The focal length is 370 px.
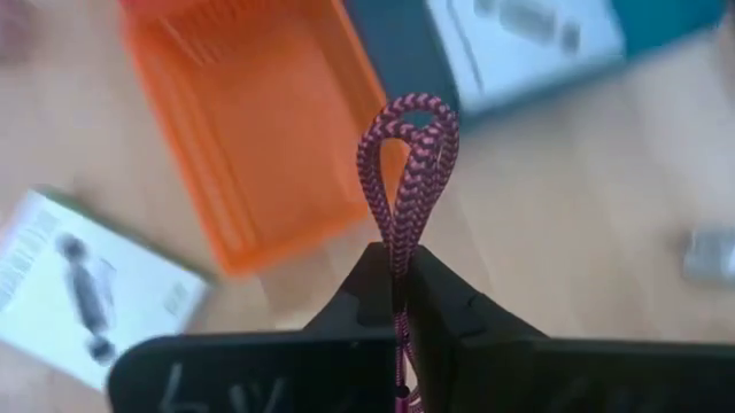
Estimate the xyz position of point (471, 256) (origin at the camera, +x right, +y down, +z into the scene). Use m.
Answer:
(0.070, 0.034, 0.249)

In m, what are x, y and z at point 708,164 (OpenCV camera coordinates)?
(0.241, -0.029, 0.260)

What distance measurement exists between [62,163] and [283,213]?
149 mm

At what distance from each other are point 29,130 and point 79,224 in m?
0.080

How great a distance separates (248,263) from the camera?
19.1cm

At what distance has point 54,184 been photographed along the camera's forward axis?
24.1 centimetres

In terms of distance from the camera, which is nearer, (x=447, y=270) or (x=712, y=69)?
(x=447, y=270)

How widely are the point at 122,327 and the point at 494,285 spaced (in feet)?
0.765

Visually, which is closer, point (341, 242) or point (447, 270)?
point (447, 270)

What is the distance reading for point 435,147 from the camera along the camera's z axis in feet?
0.270

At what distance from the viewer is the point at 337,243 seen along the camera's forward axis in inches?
9.70

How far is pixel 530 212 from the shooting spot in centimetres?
25.3

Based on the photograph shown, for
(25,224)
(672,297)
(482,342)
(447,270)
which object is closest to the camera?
(482,342)

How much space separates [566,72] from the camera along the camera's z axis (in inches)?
9.70

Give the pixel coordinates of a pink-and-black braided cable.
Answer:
(409, 172)

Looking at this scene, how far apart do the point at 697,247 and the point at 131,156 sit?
38.3cm

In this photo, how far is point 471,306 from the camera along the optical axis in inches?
2.73

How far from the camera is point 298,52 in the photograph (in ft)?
0.830
